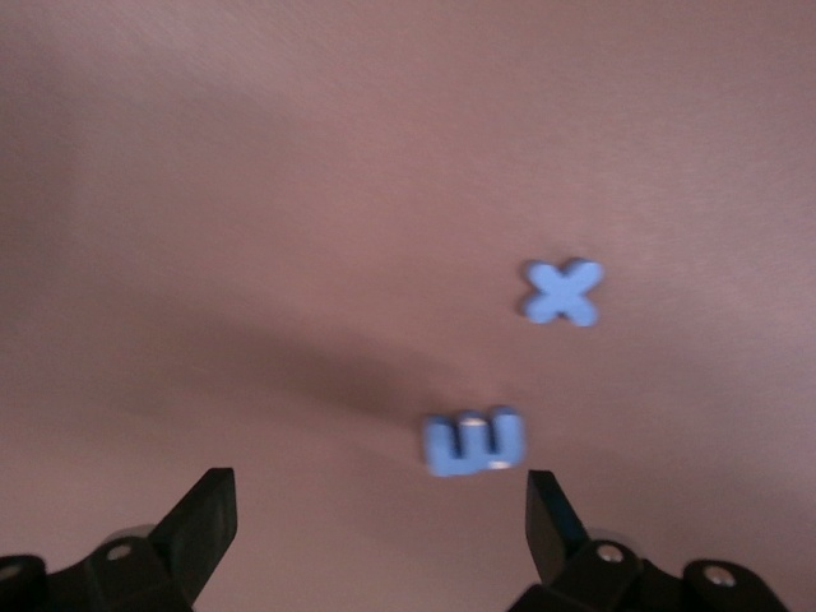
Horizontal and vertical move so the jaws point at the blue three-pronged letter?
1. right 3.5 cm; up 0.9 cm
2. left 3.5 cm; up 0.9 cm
1.
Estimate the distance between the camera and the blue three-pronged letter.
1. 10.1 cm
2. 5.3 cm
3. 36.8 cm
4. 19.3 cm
4.
